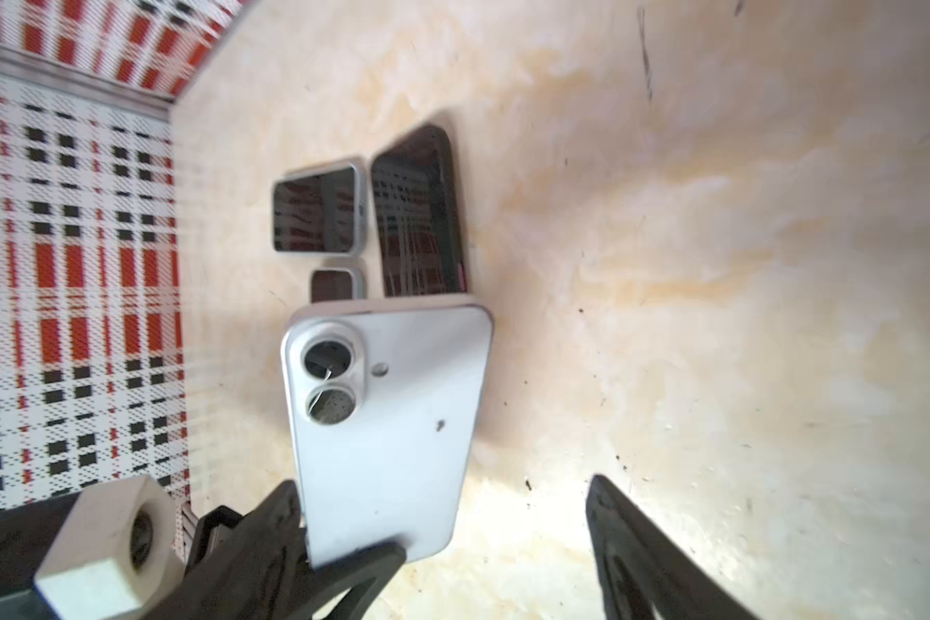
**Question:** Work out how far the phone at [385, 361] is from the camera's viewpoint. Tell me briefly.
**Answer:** It's about 11.4 centimeters away.

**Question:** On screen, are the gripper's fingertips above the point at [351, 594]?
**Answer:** Yes.

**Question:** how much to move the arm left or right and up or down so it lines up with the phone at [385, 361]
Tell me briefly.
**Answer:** 1.6 centimeters to the left and 2.1 centimeters up.

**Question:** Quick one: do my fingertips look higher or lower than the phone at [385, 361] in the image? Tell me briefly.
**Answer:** The fingertips are lower in the image.

